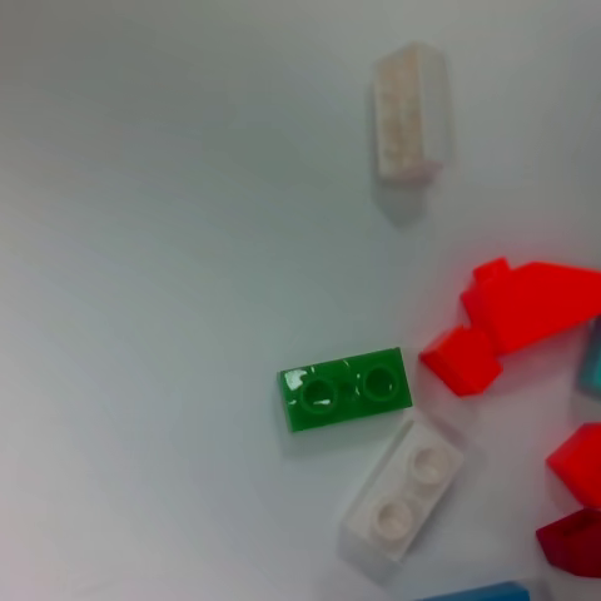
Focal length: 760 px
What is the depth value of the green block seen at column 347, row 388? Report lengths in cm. 18.9 centimetres
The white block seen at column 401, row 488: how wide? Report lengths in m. 0.016 metres
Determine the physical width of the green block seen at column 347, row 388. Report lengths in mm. 15 millimetres
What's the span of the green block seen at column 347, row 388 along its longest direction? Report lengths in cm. 3.1 centimetres
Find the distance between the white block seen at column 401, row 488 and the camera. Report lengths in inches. 7.3 inches
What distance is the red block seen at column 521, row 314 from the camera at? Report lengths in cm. 19.0 centimetres
